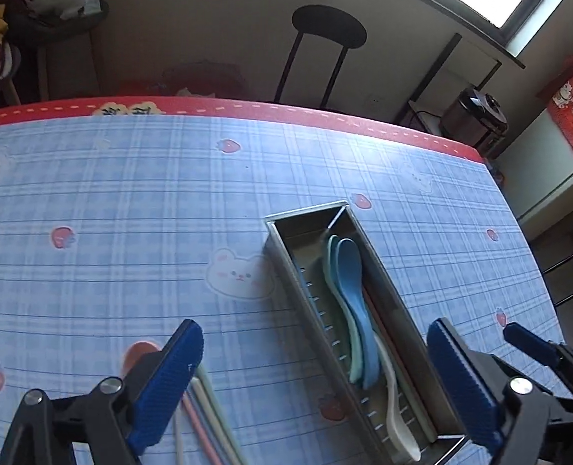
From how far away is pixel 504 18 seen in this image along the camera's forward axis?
3.346ft

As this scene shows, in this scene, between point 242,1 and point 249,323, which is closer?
point 249,323

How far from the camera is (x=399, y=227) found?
0.39 meters

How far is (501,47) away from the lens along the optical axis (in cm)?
102.6

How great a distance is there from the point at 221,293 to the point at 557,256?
2639 millimetres

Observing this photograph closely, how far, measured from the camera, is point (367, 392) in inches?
10.15

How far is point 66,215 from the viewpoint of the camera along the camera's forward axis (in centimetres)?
26.0

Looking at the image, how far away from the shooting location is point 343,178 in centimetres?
40.1

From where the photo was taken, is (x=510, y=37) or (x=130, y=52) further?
(x=510, y=37)

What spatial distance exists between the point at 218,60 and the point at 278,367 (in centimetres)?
109.1

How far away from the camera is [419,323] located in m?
0.32

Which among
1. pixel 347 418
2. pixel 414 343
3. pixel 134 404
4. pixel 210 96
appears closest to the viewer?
pixel 134 404

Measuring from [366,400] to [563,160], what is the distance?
177.6 cm

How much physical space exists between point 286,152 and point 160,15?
33.52 inches

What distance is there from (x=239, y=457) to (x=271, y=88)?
1229 millimetres

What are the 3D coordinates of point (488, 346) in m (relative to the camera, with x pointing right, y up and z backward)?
(0.266, -0.152, -0.324)

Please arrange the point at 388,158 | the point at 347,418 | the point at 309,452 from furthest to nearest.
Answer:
1. the point at 388,158
2. the point at 347,418
3. the point at 309,452

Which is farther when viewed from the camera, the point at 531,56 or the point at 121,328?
the point at 531,56

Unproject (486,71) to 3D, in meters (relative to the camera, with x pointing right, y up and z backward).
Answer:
(0.995, 0.844, -1.171)

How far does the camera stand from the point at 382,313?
29.4 cm

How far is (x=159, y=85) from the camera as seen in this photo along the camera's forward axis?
3.086ft

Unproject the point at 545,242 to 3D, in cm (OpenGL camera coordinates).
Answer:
(193.8, -5.7, -171.1)

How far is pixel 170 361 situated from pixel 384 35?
51.69 inches
